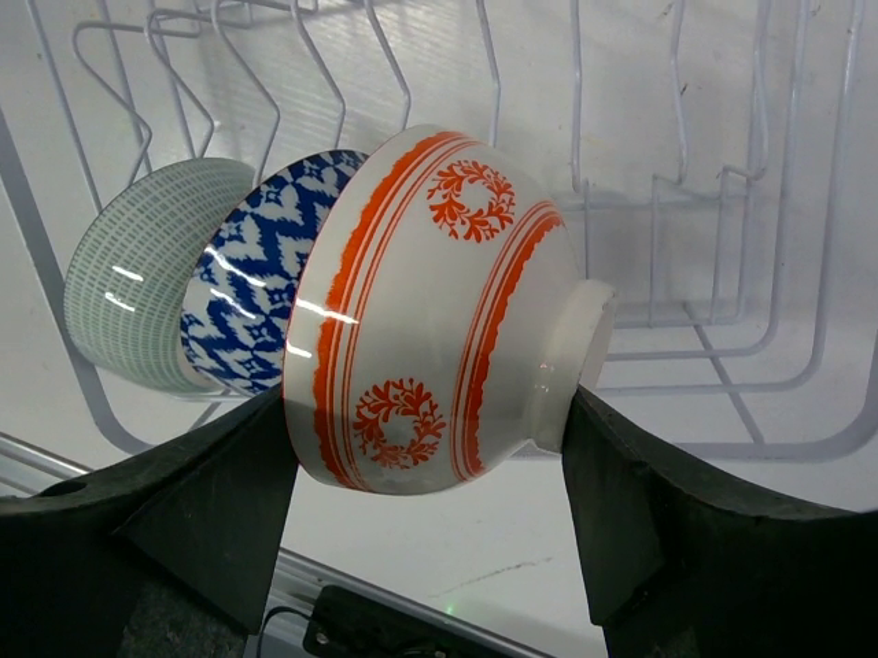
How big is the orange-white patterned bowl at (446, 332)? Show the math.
Physical size ≈ 9.2 cm
Edges: (392, 492), (508, 159)
Apparent size = √((508 − 392)² + (492 − 159)²) = 353 px
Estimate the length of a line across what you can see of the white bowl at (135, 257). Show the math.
Physical size ≈ 8.7 cm
Edges: (134, 380), (169, 167)
Apparent size = √((169 − 134)² + (380 − 167)²) = 216 px
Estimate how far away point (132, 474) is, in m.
0.083
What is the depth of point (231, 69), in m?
0.283
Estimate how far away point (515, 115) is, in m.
0.268
